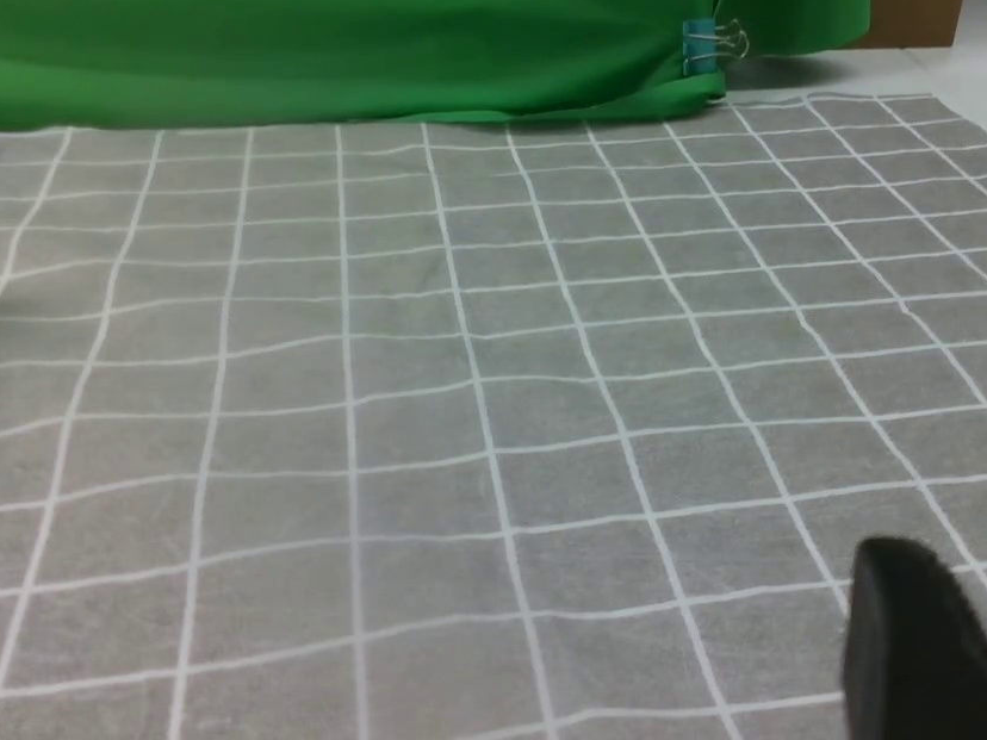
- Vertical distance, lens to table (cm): 23.6
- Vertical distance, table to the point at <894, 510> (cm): 0.0
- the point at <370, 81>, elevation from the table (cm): 1.9
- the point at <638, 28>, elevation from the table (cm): 4.6
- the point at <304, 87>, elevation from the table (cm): 1.8
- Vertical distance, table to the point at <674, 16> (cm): 5.3
